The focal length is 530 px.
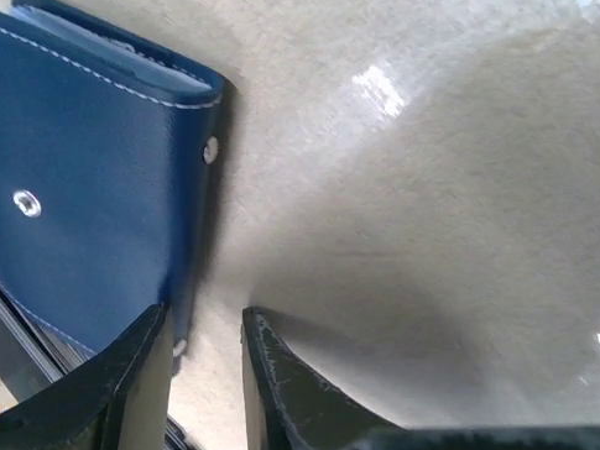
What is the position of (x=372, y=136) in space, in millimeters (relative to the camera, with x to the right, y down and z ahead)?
(14, -17, 106)

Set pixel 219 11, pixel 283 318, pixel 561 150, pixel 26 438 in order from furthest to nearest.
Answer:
pixel 283 318 > pixel 219 11 > pixel 561 150 > pixel 26 438

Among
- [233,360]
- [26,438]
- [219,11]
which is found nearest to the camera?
[26,438]

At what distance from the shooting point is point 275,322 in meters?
0.15

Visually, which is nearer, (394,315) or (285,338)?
(394,315)

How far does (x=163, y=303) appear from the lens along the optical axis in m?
0.14

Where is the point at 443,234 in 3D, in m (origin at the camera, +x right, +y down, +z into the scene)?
(0.028, 0.002, 0.108)

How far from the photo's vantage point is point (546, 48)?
8.5 cm

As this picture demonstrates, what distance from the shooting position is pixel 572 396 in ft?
0.36

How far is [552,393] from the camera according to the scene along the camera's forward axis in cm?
11.1

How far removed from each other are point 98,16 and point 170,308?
0.08 metres

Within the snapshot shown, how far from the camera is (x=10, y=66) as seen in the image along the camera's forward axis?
0.384 ft

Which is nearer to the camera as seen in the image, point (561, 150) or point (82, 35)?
point (561, 150)

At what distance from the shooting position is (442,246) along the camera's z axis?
10.9 cm

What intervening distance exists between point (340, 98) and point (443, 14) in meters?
0.02

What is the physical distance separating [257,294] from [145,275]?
3.1cm

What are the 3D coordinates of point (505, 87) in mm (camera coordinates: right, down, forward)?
(33, -22, 91)

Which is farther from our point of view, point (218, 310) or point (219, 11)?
point (218, 310)

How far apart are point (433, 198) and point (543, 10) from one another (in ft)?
0.12

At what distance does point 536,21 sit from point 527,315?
0.05 meters

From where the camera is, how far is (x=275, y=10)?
10.5 centimetres

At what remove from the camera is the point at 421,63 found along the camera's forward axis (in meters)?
0.10

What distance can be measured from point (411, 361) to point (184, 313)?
0.06 metres
